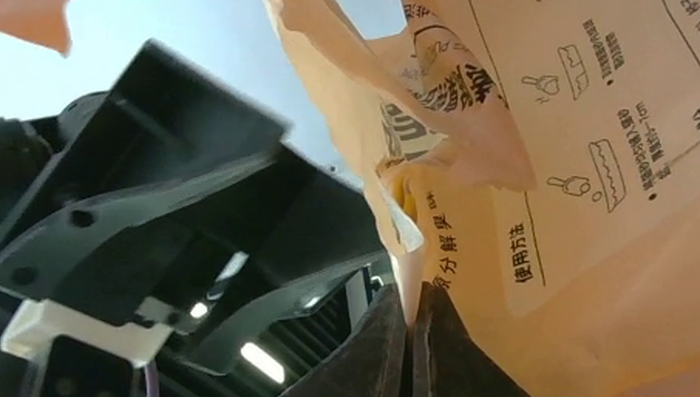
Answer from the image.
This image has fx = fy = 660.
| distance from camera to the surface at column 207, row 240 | 291 mm |
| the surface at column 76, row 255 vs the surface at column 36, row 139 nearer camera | the surface at column 76, row 255 |
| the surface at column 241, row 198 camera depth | 285 mm |
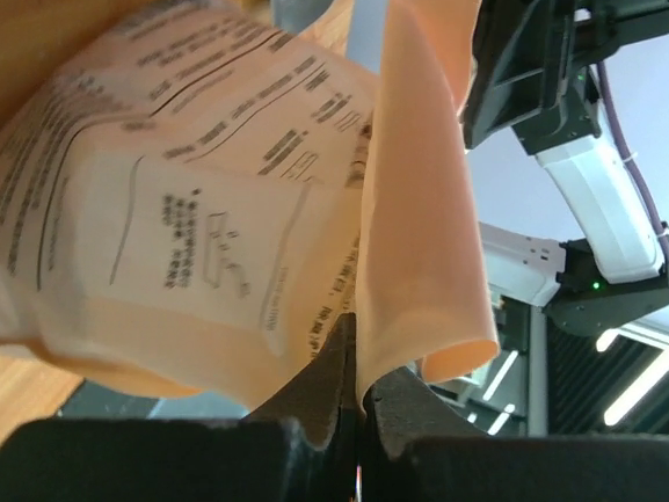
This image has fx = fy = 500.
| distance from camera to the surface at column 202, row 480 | 32 mm |
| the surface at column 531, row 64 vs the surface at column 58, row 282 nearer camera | the surface at column 58, row 282 |
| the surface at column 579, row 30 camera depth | 346 mm |
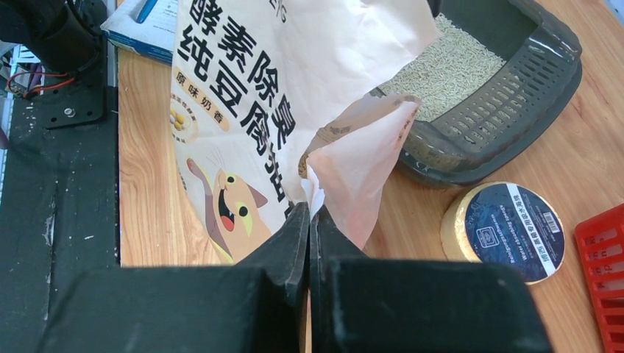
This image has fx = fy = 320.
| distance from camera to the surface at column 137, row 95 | 395 mm |
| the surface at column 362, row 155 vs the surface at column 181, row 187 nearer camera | the surface at column 362, row 155 |
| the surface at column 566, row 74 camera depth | 325 mm |
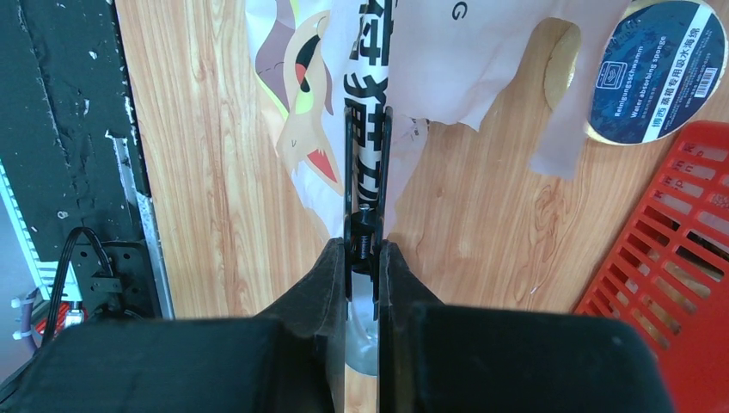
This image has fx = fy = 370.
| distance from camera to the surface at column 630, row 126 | 270 mm |
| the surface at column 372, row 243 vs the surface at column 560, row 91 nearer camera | the surface at column 372, row 243 |
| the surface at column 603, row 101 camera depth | 262 mm |
